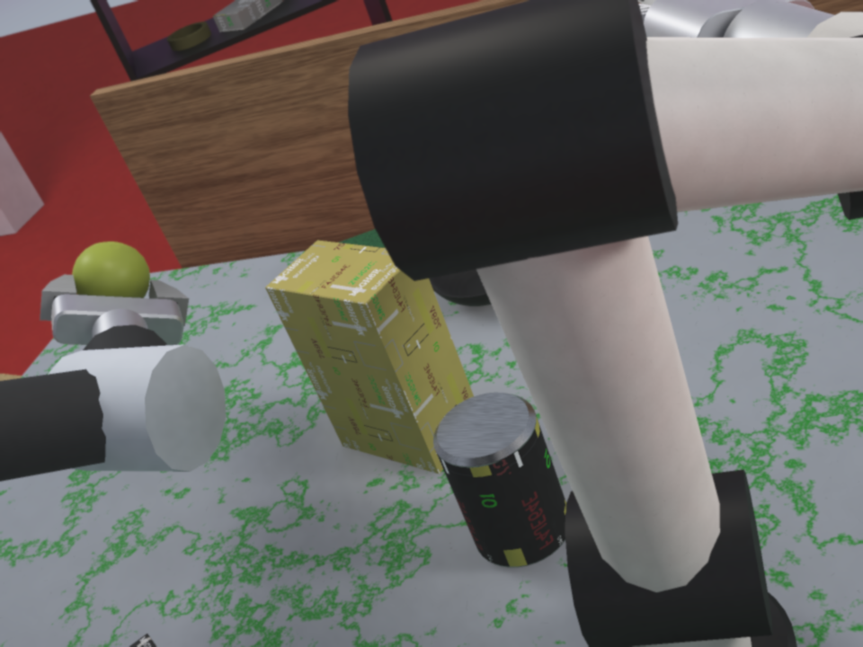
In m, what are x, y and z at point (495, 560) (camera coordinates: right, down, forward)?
(0.046, 0.171, 0.761)

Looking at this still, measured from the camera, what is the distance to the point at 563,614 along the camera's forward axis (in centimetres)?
71.6

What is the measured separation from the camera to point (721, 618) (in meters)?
0.543

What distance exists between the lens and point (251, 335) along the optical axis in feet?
3.766

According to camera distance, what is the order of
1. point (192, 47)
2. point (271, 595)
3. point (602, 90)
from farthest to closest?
point (192, 47) > point (271, 595) > point (602, 90)

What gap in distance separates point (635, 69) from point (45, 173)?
3.986 m

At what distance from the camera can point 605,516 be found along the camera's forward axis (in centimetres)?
50.4

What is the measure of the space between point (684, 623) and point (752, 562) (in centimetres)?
5.0

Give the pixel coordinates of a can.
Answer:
(502, 478)

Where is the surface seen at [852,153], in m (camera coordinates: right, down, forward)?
(0.174, -0.070, 0.436)

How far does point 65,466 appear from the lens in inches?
30.85

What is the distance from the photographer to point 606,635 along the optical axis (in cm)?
56.5

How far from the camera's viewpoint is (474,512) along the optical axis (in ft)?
2.413

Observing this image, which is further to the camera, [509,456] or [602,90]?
[509,456]

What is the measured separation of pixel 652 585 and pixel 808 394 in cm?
32.9

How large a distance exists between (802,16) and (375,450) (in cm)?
50.0

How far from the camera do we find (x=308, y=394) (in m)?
1.022

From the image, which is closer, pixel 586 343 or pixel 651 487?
pixel 586 343
